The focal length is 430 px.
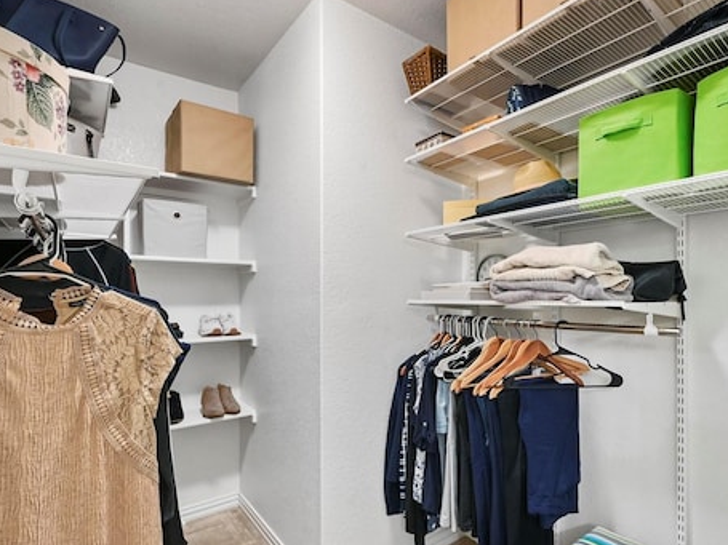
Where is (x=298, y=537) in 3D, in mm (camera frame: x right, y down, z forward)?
(-279, 1175, 1877)

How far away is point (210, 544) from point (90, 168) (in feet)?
6.70

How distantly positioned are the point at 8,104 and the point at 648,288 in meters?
1.61

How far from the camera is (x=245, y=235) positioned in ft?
8.42

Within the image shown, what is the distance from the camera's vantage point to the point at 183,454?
247cm

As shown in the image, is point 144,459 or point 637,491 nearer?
point 144,459

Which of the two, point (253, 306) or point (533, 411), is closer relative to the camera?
point (533, 411)

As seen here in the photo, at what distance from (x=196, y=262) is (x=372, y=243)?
96 centimetres

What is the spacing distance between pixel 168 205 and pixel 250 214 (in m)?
0.40

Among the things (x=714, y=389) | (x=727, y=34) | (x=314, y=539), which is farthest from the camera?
(x=314, y=539)

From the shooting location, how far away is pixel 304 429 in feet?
6.09

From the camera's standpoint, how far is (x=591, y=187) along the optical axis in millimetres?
1220

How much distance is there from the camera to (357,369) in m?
1.83

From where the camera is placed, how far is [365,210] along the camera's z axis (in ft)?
6.20

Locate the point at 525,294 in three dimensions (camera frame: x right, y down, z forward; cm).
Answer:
(52, 7, 133)

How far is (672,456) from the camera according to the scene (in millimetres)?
1326

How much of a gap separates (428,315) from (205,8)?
1.63 m

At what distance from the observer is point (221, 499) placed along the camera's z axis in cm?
254

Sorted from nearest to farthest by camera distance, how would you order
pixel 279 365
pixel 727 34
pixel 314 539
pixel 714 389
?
pixel 727 34
pixel 714 389
pixel 314 539
pixel 279 365

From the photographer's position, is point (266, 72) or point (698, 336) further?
point (266, 72)

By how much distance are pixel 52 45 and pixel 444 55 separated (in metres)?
1.42

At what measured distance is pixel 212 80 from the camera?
261cm

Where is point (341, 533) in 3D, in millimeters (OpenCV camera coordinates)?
(-84, 1085, 1747)
